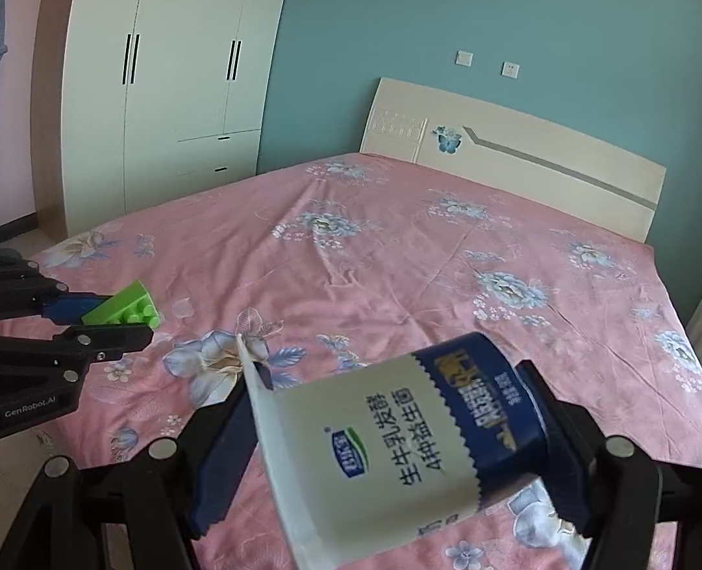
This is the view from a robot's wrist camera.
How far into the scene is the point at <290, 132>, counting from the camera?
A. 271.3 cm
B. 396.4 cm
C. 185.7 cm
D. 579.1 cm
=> A.
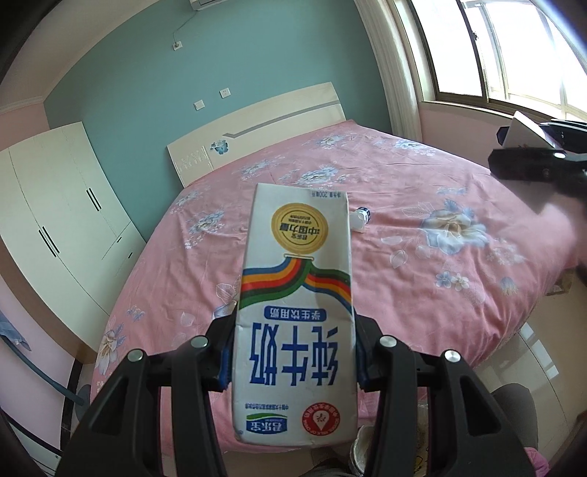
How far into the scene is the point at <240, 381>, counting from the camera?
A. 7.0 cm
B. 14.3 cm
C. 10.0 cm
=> A.
